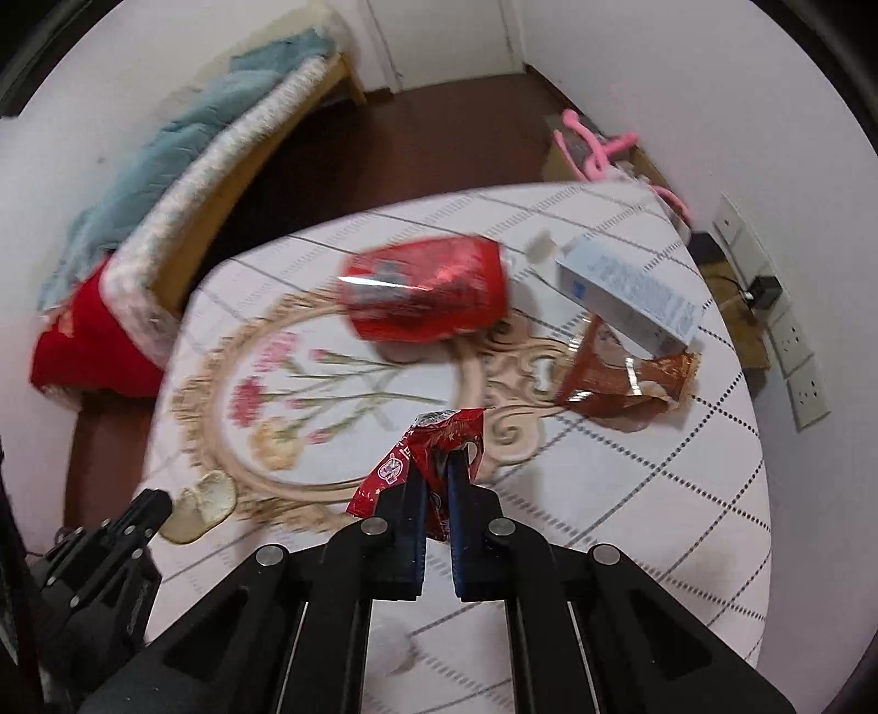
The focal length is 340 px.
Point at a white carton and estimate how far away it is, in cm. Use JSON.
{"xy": [645, 308], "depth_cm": 17.5}
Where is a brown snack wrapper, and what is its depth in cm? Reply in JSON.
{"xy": [598, 380], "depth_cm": 18.1}
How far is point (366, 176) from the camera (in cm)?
118.2
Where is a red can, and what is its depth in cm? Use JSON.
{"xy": [431, 288], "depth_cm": 19.1}
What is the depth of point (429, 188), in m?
1.03
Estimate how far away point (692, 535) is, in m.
0.14
